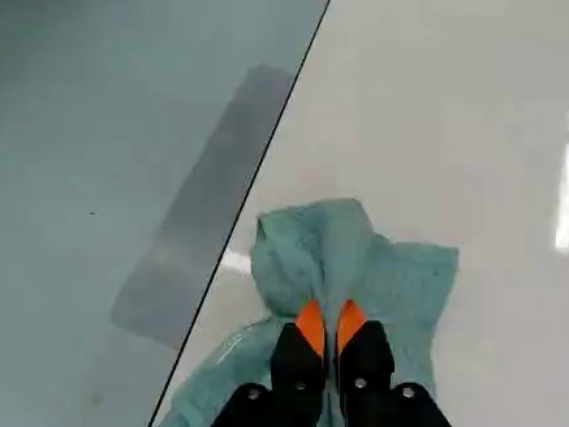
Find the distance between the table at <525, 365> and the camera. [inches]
7.1
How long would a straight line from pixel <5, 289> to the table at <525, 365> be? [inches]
59.4
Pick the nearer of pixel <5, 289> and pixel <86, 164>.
pixel <5, 289>
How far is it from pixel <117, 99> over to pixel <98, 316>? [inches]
36.2
